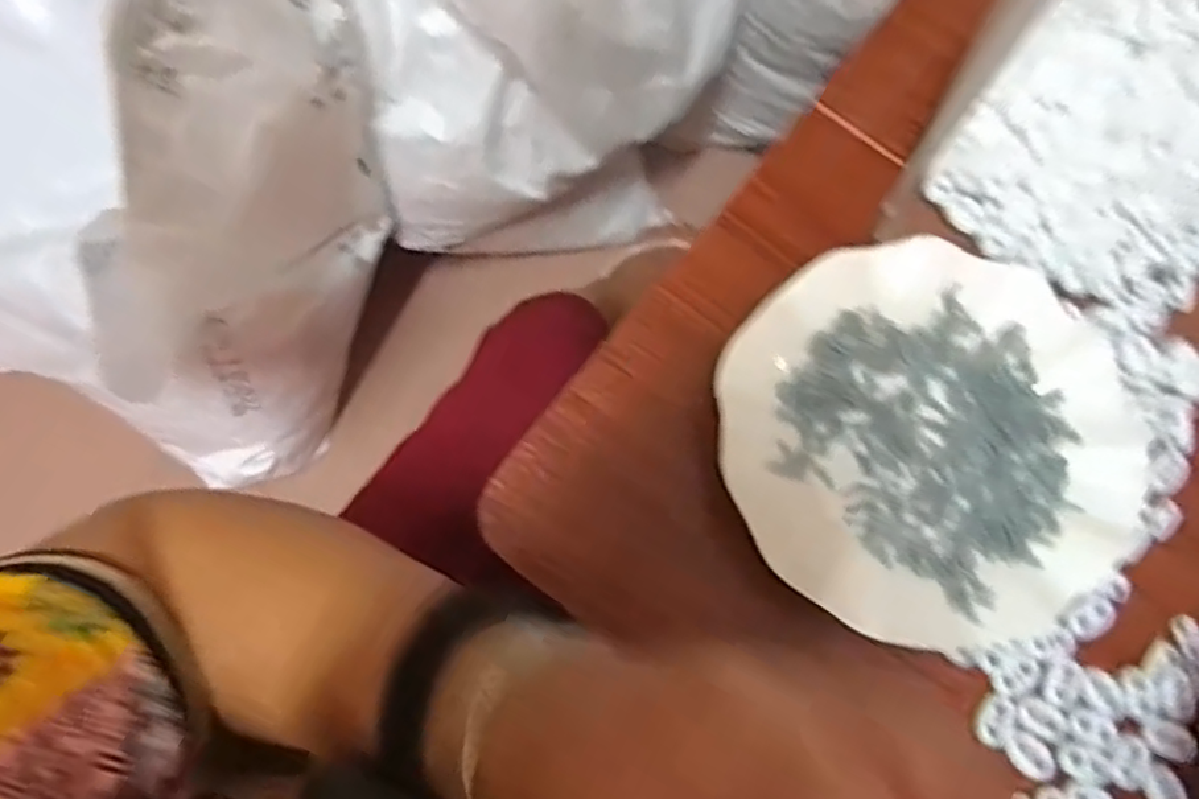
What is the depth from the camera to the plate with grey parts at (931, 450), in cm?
36.9
